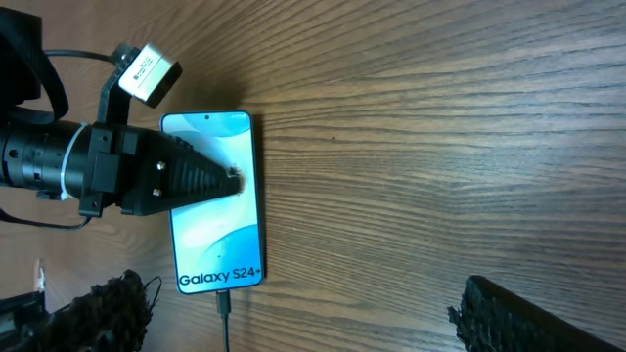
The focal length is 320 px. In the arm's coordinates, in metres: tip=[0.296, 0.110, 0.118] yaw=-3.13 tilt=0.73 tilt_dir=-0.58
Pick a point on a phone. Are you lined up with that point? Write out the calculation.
Phone: at (216, 226)
Spot straight below the gripper: (433, 223)
Error right in the image ≈ -0.176 m
Error up in the image ≈ -0.020 m
Image right, in the arm's axes = (cos(yaw), sin(yaw)) = (cos(-3.13), sin(-3.13)) = (-1.000, -0.012)
Image up, in the arm's axes = (-sin(yaw), cos(yaw)) = (0.012, -1.000)
Move = error right × image right + error up × image up = -0.176 × (-1.000, -0.012) + (-0.020) × (0.012, -1.000) = (0.176, 0.022) m
New position = tip + move = (0.296, 0.110) + (0.176, 0.022) = (0.472, 0.132) m
Distance to move = √(0.176² + 0.022²) = 0.177 m
Lined up (within 0.02 m)? 0.177 ≥ 0.02, so no
